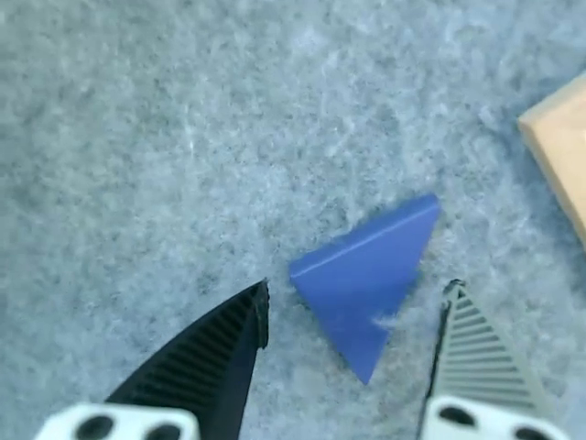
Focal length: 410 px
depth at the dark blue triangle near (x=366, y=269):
12 centimetres
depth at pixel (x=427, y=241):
11 centimetres
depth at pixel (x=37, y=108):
11 centimetres
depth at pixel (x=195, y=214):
12 centimetres
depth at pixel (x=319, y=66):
10 centimetres
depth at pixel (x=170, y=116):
11 centimetres
